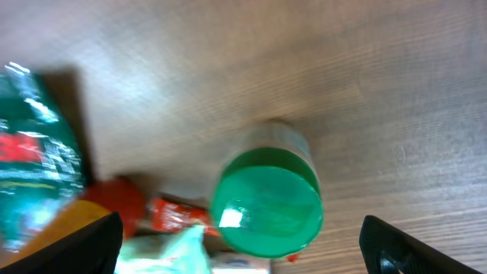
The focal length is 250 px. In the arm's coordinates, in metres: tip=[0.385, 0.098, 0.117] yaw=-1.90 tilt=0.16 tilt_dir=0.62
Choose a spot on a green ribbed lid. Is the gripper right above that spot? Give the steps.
Green ribbed lid: at (266, 209)
Spot straight below the gripper: (252, 173)
Gap right in the image: about 0.009 m
Gap up in the image: about -0.021 m
Image right, in the arm's axes = (cos(yaw), sin(yaw)) = (cos(-1.90), sin(-1.90)) = (-0.323, -0.946)
Image up, in the arm's axes = (-sin(yaw), cos(yaw)) = (0.946, -0.323)
Move = gap right * image right + gap up * image up = 0.009 * (-0.323, -0.946) + (-0.021) * (0.946, -0.323) = (-0.023, -0.002) m
Goal = tip + move = (0.385, 0.098) + (-0.023, -0.002) = (0.362, 0.096) m
Length of the move = sqrt((-0.023)^2 + (-0.002)^2) = 0.023 m
Lined up (within 0.02 m)? 0.023 >= 0.02, so no
